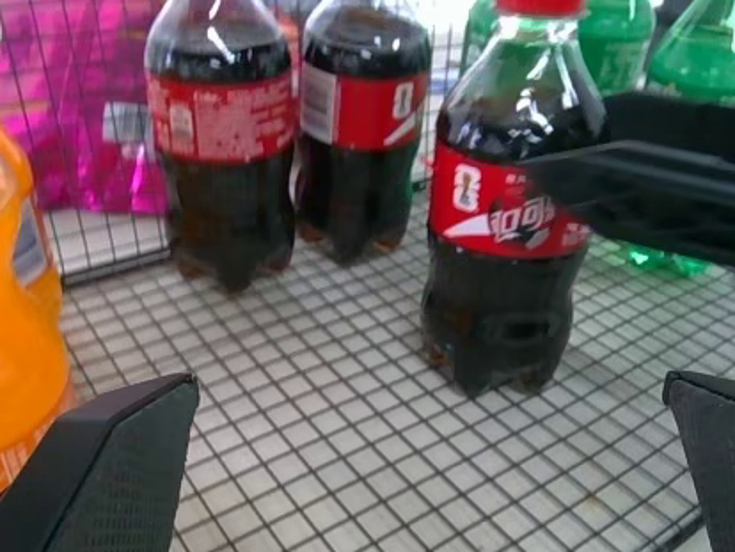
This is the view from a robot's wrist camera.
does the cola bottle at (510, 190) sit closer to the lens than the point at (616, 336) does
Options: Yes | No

Yes

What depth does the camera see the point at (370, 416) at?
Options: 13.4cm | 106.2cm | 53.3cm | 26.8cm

26.8cm

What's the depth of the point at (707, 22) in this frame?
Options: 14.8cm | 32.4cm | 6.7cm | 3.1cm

32.4cm

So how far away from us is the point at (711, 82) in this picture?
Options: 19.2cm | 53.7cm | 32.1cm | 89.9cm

32.1cm

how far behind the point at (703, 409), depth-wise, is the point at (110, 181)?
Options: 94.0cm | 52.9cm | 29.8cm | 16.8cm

29.8cm

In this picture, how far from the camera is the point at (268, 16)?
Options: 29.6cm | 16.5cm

29.6cm

